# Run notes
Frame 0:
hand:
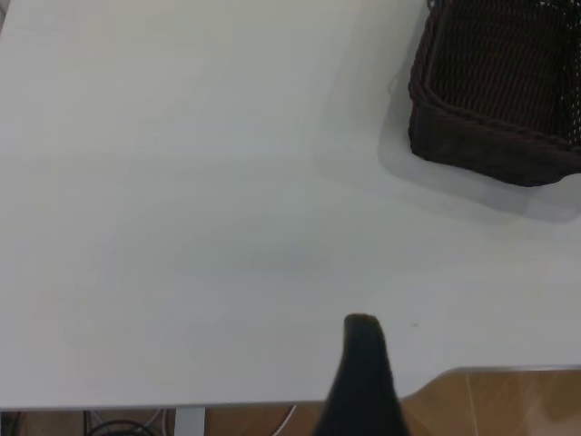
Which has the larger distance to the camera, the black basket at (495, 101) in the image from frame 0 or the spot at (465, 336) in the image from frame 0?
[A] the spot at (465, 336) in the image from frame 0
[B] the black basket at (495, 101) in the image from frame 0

[B]

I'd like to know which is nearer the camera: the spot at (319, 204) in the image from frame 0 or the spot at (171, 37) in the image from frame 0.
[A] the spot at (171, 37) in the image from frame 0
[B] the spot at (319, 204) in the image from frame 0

[B]

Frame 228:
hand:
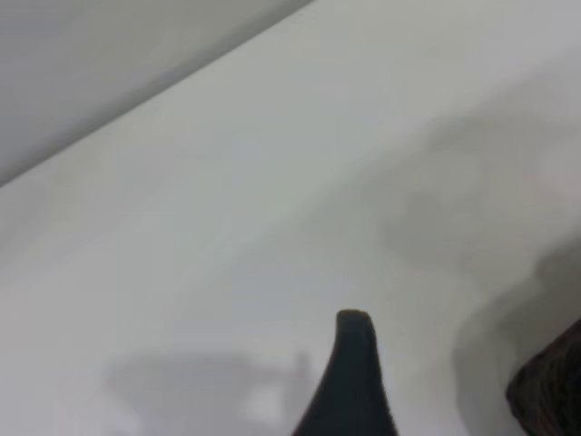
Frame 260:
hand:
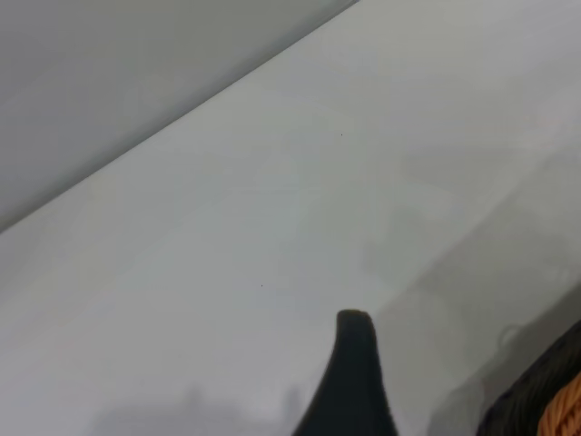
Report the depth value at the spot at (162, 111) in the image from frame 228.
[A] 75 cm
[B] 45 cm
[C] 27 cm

[B]

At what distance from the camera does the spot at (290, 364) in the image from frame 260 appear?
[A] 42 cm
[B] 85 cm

[A]

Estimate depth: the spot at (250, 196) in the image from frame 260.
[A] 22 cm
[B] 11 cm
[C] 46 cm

[C]

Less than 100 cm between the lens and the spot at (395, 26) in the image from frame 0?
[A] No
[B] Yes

[B]

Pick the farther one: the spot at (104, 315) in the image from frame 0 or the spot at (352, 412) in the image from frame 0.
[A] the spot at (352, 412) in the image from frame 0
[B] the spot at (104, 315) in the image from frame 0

[B]

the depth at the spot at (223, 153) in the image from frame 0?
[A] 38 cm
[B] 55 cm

[B]

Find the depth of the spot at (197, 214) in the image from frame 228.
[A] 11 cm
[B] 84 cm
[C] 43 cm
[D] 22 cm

[C]

